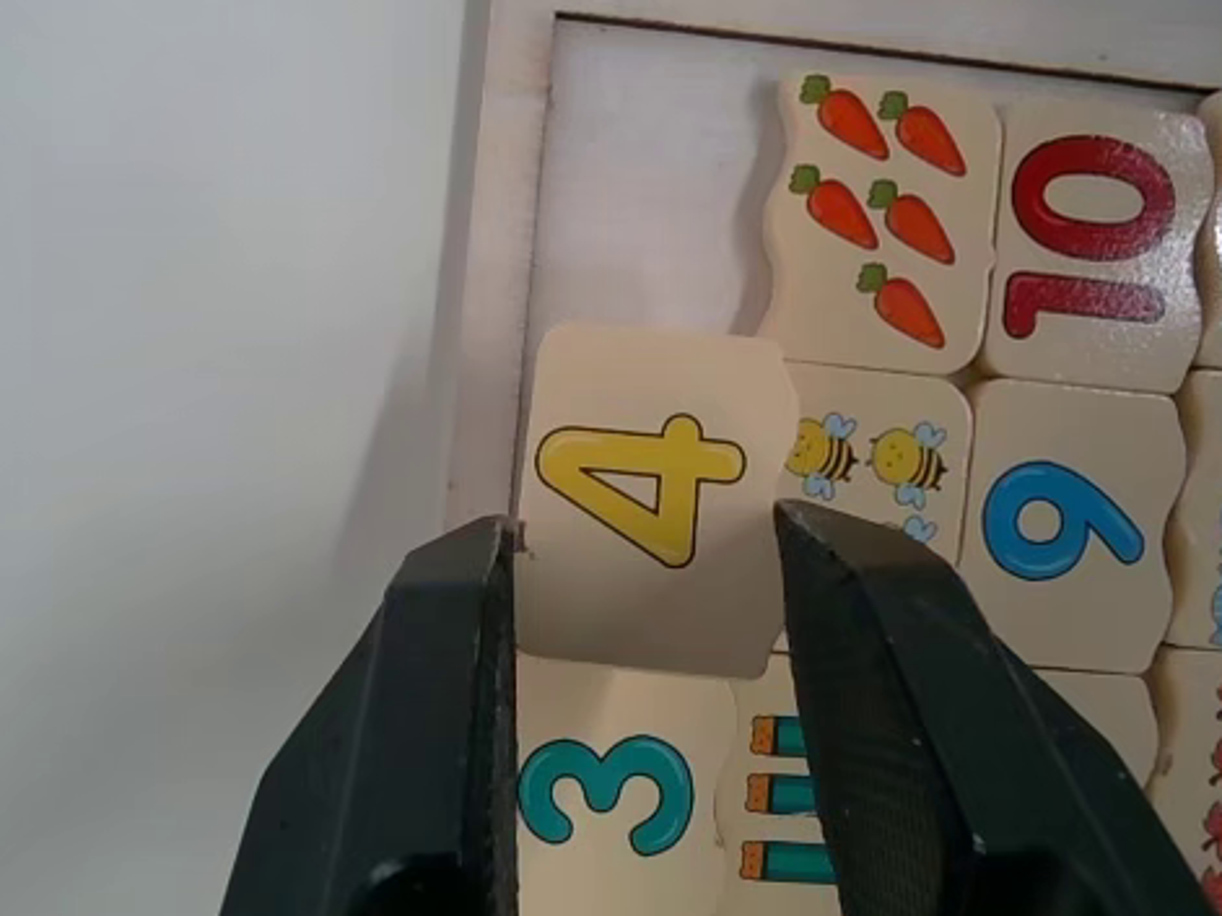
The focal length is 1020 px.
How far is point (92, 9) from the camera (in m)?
0.12
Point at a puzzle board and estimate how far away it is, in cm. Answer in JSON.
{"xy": [621, 201], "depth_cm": 12.7}
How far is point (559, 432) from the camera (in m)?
0.10
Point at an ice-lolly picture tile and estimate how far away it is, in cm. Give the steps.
Location: (662, 434)
Opposite edges: (640, 666), (667, 333)
Size in the image = √((667 - 640)² + (666 - 333)²) = 334 px
Actual size ≈ 3.3 cm
Depth = focal length · actual size / size in the image = 1020 · 3.3 / 334 = 10.1 cm
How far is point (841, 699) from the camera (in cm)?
8.1
